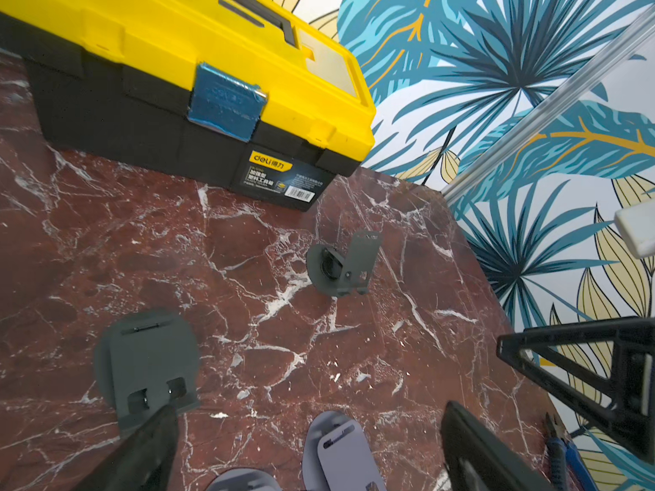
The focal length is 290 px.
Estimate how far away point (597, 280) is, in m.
0.55
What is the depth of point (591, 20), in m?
0.51
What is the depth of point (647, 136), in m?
0.51
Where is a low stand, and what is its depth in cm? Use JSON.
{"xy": [146, 351], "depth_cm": 24.6}
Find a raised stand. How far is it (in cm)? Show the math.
Position in the image: (361, 259)
Opposite edges: (307, 269), (375, 260)
Span in the image = sqrt((375 - 307)^2 + (269 - 260)^2) = 69 px
True span: about 9.7 cm
Distance = focal length * true span / span in the image = 290 * 9.7 / 69 = 40.8 cm
